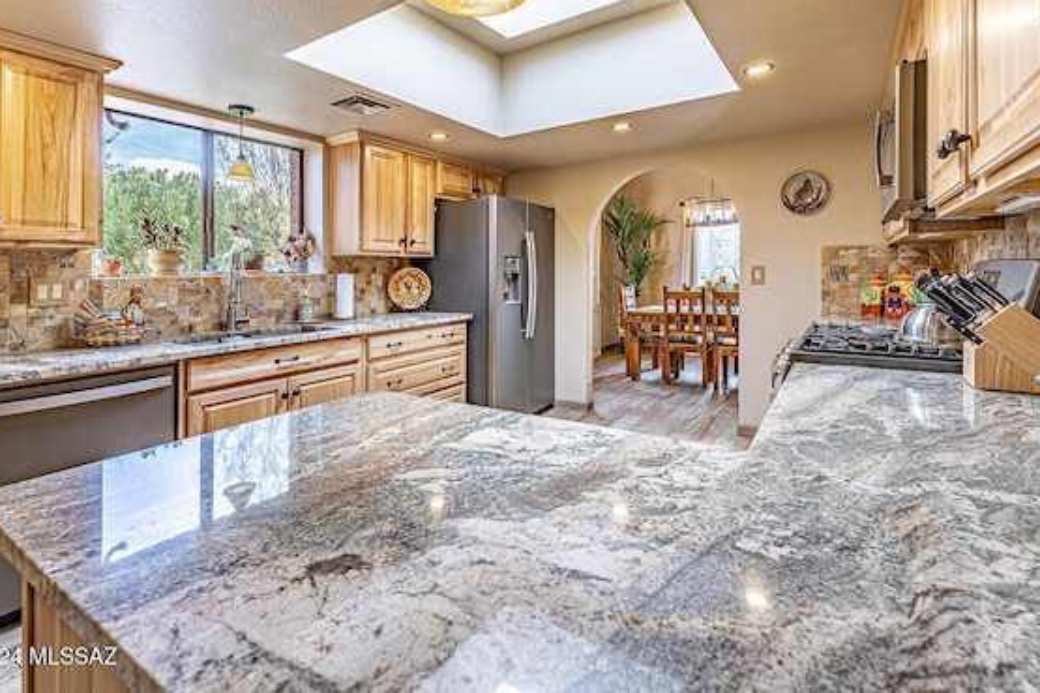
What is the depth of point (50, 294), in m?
2.405
